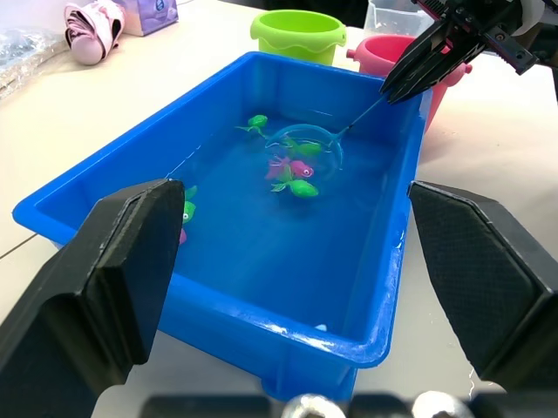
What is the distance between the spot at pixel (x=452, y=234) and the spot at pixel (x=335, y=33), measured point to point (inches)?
Approximately 14.2 inches.

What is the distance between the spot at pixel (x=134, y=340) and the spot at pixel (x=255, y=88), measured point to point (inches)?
Approximately 12.8 inches.

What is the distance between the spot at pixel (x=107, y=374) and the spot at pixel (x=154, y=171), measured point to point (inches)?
Approximately 7.9 inches.

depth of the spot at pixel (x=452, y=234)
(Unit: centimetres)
7.6 centimetres, roughly.

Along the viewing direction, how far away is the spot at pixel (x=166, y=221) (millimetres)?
About 80 millimetres.

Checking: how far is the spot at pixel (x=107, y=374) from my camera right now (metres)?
Depth: 0.063 metres.

